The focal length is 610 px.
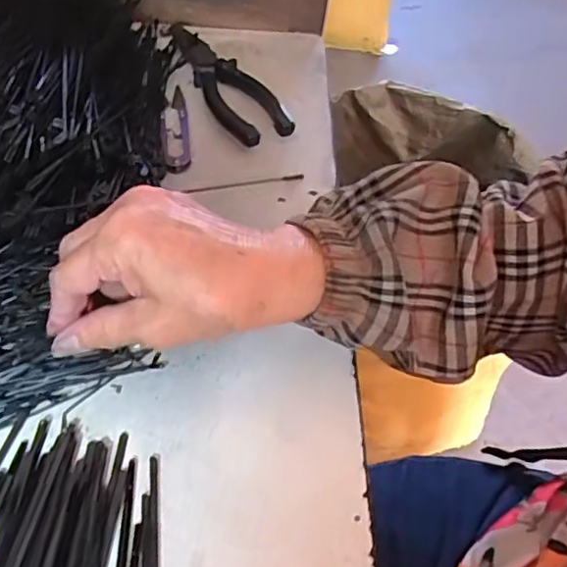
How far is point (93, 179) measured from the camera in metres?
0.371

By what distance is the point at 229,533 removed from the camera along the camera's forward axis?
0.931ft

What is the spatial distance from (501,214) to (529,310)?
0.183 ft

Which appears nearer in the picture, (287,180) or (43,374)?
(43,374)

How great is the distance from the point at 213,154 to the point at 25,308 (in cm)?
17.7

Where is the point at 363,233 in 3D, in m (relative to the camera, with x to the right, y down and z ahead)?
(0.038, -0.024, 0.292)

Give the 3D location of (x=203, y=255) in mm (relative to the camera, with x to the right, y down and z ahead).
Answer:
(-37, -13, 276)

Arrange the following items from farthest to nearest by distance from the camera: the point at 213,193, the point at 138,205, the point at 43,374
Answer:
1. the point at 213,193
2. the point at 43,374
3. the point at 138,205

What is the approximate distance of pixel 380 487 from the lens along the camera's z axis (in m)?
0.453

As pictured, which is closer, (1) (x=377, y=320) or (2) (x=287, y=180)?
(1) (x=377, y=320)

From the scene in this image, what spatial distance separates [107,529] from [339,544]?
108 millimetres

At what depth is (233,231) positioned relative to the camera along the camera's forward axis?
0.297 meters

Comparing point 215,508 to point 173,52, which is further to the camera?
point 173,52

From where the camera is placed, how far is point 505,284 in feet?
1.035

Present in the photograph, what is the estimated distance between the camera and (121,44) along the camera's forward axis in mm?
486

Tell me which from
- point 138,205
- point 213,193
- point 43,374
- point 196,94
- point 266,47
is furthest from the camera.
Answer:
point 266,47

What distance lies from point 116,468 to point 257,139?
24.8cm

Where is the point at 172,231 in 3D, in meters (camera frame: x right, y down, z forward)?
(-0.052, -0.024, 0.278)

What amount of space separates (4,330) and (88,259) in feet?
0.285

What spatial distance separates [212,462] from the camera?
30.3 centimetres

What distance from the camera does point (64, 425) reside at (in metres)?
0.308

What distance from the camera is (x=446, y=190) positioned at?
1.046 feet

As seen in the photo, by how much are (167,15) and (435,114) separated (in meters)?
0.379
